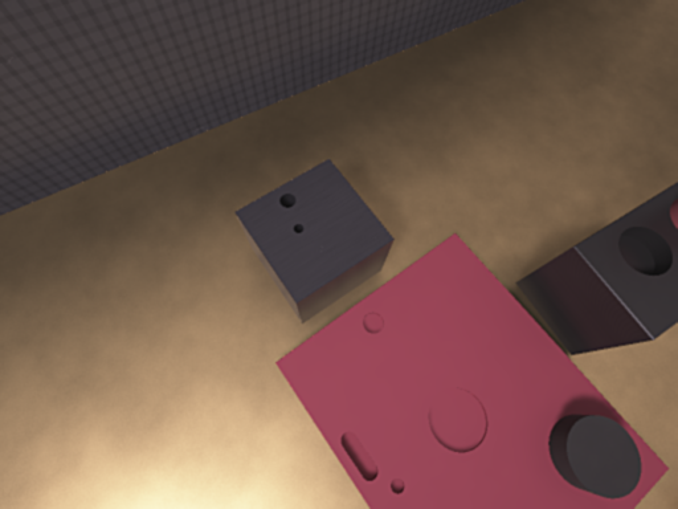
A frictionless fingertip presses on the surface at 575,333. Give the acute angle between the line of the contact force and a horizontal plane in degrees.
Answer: 0
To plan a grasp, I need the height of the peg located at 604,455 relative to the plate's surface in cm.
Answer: 2.0
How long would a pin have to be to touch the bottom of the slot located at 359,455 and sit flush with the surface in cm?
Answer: 0.7
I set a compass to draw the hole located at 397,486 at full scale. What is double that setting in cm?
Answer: 0.9
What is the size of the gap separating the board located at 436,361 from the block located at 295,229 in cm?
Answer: 1.1
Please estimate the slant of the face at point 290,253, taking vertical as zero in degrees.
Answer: 90
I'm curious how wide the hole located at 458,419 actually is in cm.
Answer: 3.9
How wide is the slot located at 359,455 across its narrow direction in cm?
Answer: 1.1
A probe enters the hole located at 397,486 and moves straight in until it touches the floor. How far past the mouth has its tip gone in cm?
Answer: 0.5
